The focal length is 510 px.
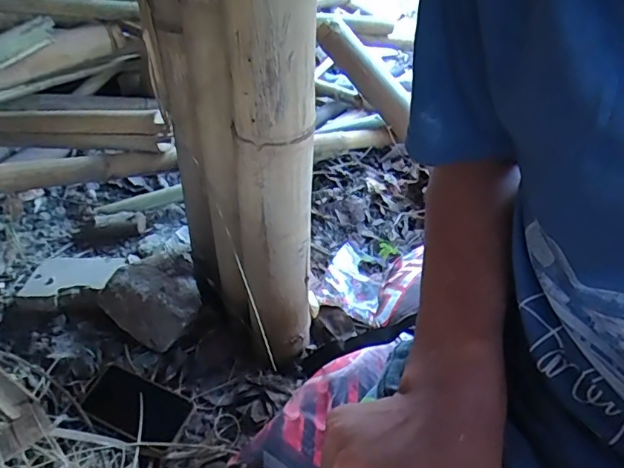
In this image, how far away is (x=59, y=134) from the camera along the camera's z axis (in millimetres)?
796

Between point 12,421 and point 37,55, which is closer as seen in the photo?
point 12,421

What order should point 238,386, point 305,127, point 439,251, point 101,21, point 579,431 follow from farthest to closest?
point 101,21
point 238,386
point 305,127
point 439,251
point 579,431

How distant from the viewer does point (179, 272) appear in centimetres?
80.1

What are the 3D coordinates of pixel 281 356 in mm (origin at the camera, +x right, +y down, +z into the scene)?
(-46, 181, 760)

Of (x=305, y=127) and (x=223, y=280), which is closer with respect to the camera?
(x=305, y=127)

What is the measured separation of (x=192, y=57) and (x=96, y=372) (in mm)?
470

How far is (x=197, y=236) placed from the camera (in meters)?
0.813

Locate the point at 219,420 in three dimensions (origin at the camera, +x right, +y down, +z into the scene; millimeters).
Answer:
(-128, 259, 712)

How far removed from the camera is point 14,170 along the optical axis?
2.152 ft

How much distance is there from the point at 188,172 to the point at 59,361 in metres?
0.334

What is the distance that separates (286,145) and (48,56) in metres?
0.582

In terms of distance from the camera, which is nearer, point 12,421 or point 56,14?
point 12,421

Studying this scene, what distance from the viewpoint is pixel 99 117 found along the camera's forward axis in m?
0.761

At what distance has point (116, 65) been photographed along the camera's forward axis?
1.064 m

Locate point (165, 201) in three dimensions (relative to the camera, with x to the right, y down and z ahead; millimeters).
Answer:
(-279, -61, 977)

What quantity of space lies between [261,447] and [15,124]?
67.2 cm

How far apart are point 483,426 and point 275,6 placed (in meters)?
0.351

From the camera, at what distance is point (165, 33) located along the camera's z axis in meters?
0.568

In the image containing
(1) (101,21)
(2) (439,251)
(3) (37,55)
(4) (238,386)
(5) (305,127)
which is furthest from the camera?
(1) (101,21)

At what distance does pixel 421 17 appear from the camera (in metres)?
0.287

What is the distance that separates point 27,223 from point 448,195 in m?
0.850

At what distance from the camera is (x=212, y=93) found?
1.826 ft
